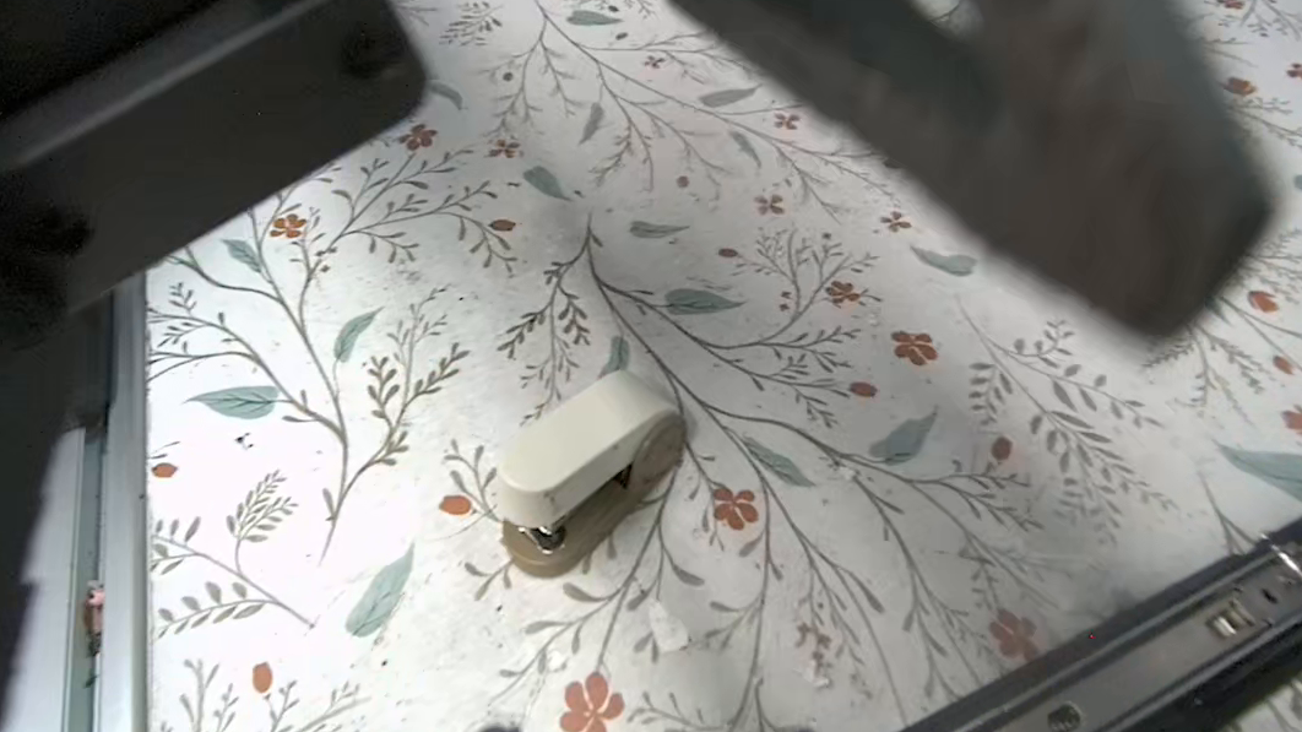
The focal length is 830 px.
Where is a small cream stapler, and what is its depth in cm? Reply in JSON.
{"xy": [591, 455], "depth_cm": 24.1}
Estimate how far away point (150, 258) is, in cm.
9.8
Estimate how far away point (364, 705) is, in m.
0.232
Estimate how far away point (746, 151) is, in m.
0.398
